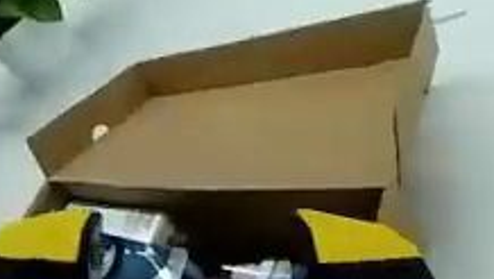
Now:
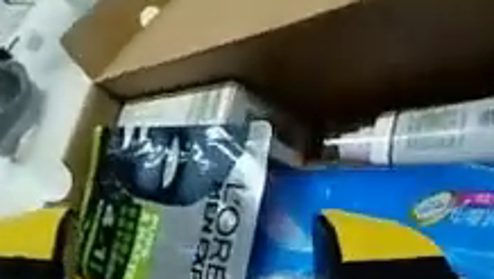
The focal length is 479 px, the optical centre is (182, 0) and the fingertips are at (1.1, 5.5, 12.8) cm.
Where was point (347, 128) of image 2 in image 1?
[240, 261]
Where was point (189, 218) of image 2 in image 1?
out of view
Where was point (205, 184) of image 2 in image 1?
out of view
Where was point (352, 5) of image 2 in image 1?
[252, 191]
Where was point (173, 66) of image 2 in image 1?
[116, 190]
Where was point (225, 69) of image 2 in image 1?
[156, 201]
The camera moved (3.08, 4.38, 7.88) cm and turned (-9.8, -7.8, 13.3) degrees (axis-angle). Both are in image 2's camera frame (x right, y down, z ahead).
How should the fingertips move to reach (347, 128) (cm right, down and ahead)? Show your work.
In image 1: (240, 261)
Lens distortion: too large to triangulate
Depth ≈ 22.2 cm
Right of the camera ≈ 8.2 cm
Down from the camera ≈ 6.4 cm
From the fingertips = (right, down, depth) − fingertips = (8.2, 6.4, 22.2) − (1.1, 5.5, 12.8) = (7.1, 0.9, 9.4) cm
Between the fingers? no
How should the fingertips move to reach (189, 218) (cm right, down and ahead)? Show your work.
In image 1: out of view, so can't triangulate
Depth ≈ 19.6 cm
Right of the camera ≈ 0.3 cm
Down from the camera ≈ 9.7 cm
From the fingertips = (right, down, depth) − fingertips = (0.3, 9.7, 19.6) − (1.1, 5.5, 12.8) = (-0.8, 4.2, 6.8) cm
Between the fingers? no
